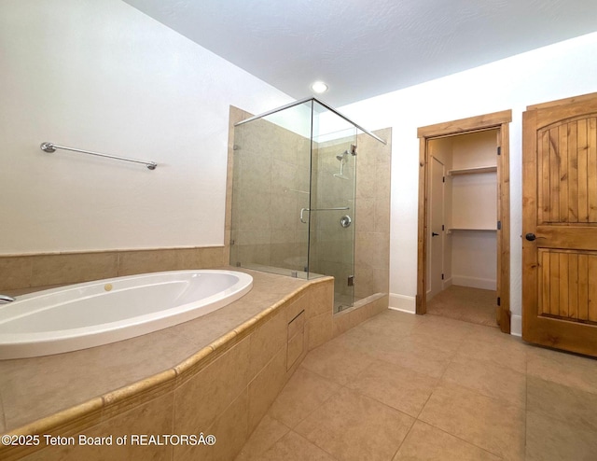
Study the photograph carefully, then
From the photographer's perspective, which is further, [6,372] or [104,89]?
[104,89]

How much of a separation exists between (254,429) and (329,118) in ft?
7.82

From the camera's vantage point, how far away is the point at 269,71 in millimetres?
2520

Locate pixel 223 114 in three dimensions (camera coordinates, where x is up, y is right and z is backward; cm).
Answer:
(108, -70, -232)

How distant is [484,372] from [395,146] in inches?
89.3

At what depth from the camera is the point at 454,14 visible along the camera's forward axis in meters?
1.76

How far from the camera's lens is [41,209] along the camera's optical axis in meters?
1.44

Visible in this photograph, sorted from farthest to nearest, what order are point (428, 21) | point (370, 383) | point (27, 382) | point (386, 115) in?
point (386, 115) → point (428, 21) → point (370, 383) → point (27, 382)

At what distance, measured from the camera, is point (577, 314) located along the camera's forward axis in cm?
179

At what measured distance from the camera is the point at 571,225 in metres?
1.81

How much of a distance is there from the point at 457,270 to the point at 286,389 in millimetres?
3913

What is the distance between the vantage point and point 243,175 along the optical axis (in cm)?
248

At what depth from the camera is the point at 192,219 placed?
213 cm

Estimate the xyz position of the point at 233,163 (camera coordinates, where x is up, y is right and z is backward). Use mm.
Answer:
(644, -626, -2416)

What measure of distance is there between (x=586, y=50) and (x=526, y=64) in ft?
1.12

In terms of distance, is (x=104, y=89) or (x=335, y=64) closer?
(x=104, y=89)

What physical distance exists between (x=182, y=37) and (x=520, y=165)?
9.93 ft

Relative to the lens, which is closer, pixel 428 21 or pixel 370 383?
pixel 370 383

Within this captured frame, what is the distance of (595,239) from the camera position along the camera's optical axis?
1731 millimetres

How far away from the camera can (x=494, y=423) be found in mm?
1153

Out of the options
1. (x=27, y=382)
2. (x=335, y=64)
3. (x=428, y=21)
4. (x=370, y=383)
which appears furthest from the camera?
(x=335, y=64)

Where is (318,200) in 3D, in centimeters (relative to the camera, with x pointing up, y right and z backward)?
(30, 20, -249)

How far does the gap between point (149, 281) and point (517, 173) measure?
3.02 metres
